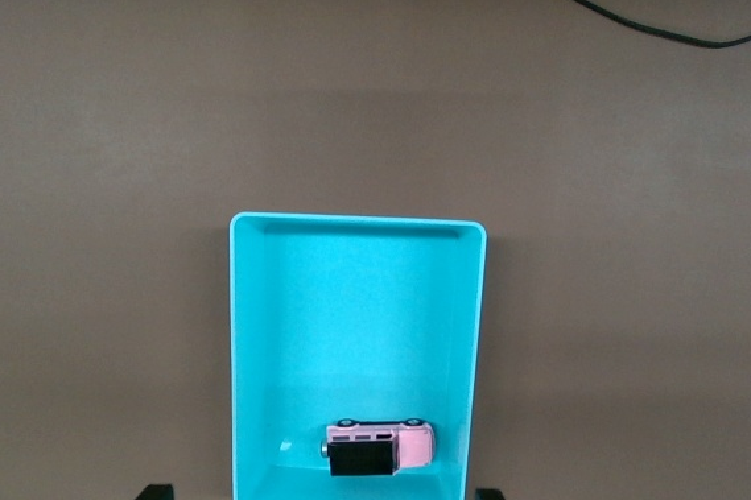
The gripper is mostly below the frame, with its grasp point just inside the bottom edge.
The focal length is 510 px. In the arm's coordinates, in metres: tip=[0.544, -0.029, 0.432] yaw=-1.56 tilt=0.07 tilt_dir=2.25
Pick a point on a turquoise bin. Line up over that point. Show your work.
Turquoise bin: at (354, 310)
Spot straight below the gripper: (369, 307)
Error right in the image ≈ -0.017 m
Error up in the image ≈ -0.004 m
Image right, in the arm's axes = (cos(yaw), sin(yaw)) = (cos(-1.56), sin(-1.56)) = (0.011, -1.000)
Image up, in the arm's axes = (-sin(yaw), cos(yaw)) = (1.000, 0.011)
Move = error right × image right + error up × image up = -0.017 × (0.011, -1.000) + (-0.004) × (1.000, 0.011) = (-0.004, 0.017) m
Target = tip + move = (0.544, -0.029) + (-0.004, 0.017) = (0.540, -0.012) m
Distance to move = √((-0.004)² + 0.017²) = 0.017 m
Already lined up (within 0.02 m)? 0.017 < 0.02, so yes
